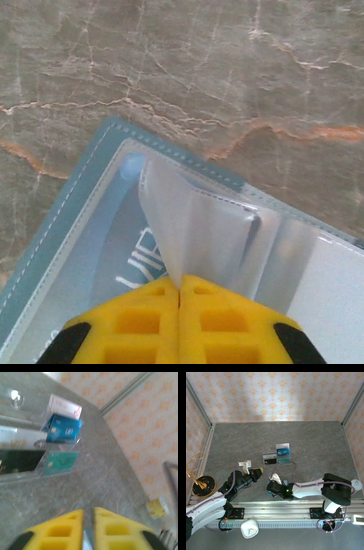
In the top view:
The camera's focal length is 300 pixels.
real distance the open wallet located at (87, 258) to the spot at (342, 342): 90 mm
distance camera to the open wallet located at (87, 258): 107 mm
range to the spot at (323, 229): 106 mm
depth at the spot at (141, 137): 117 mm
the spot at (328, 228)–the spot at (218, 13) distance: 100 mm
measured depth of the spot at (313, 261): 101 mm
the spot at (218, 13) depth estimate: 128 mm
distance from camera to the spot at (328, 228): 107 mm
